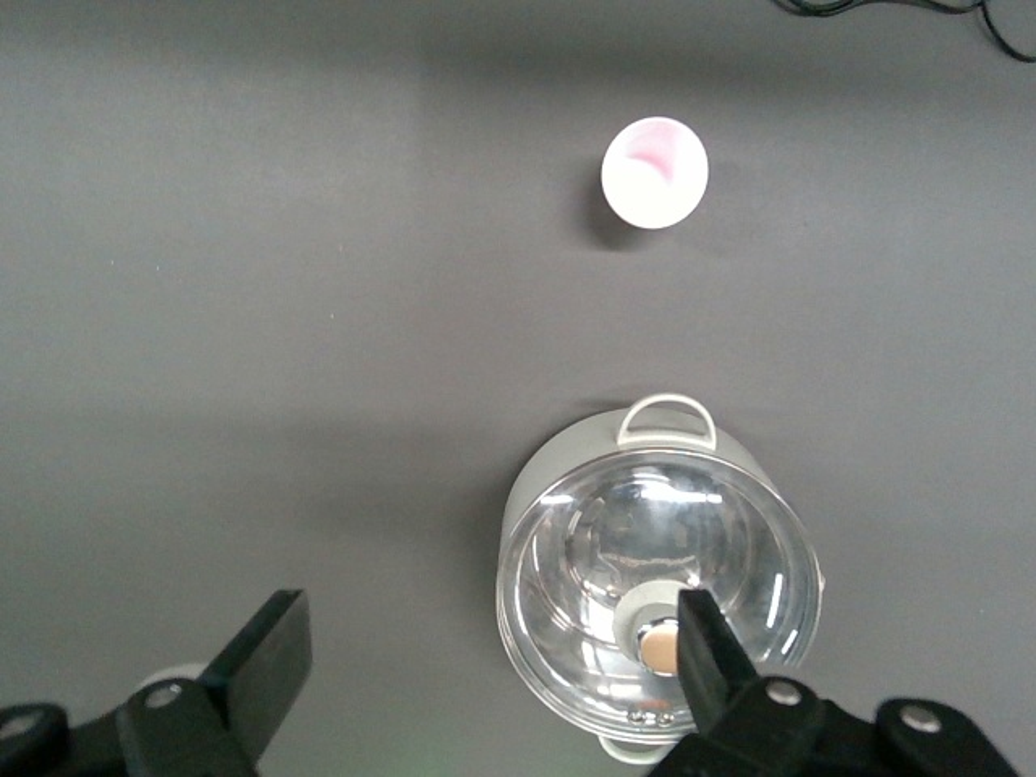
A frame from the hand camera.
Prompt: check: width of the cup at pixel (656, 172) < 0.2 m? Return a boolean.
Response: true

Prompt: How far is the cup at pixel (656, 172) located from the stockpot at pixel (656, 585) in m?
Response: about 0.33 m

Prompt: Who's farther from the camera here, the stockpot at pixel (656, 585) or the cup at pixel (656, 172)?
Response: the cup

